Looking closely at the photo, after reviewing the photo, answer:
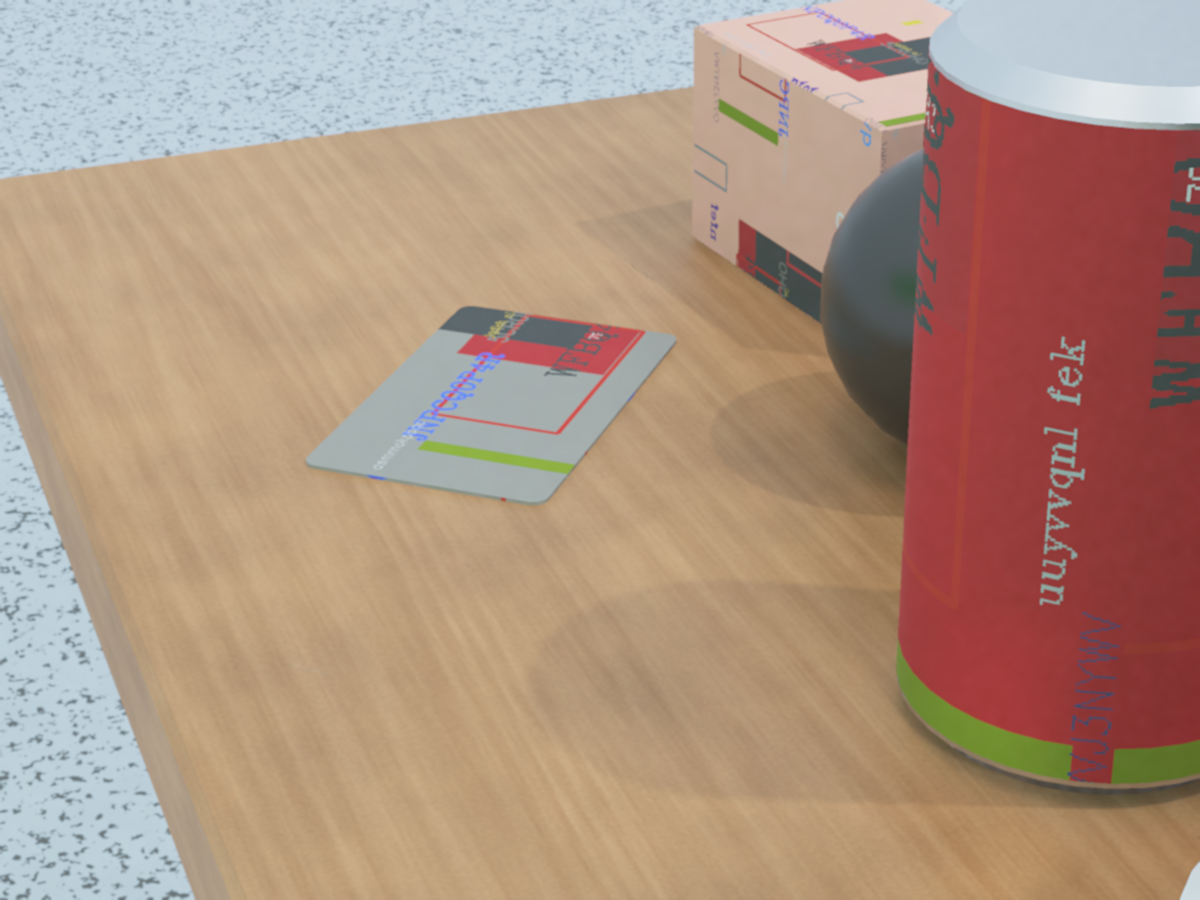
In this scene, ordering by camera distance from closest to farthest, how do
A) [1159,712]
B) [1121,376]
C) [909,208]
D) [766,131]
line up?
[1121,376] < [1159,712] < [909,208] < [766,131]

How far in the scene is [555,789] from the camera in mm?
414

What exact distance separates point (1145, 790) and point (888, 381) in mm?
111

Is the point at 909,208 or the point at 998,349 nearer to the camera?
the point at 998,349

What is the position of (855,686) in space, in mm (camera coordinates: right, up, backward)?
(45, -42, -441)

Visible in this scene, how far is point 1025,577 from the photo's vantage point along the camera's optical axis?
393 mm

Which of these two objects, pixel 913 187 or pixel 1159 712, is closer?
pixel 1159 712

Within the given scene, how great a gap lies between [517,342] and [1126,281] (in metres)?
0.226

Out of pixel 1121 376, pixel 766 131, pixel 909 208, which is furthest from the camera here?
pixel 766 131

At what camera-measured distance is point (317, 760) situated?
1.385 feet

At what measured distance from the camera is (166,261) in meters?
0.616

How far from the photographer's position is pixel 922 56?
0.578 m

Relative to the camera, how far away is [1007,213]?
37.0cm

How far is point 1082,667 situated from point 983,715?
2.1cm

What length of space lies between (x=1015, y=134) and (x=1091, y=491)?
2.25 inches

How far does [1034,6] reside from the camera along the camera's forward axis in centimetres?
39.0

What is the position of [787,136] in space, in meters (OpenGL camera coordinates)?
(0.043, 0.072, -0.572)

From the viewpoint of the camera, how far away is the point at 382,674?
446 millimetres

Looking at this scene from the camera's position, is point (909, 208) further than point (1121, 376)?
Yes

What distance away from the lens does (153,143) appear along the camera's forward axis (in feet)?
10.504

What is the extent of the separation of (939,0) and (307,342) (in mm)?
3261

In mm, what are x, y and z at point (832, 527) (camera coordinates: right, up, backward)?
(46, -15, -493)

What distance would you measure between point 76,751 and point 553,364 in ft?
4.889
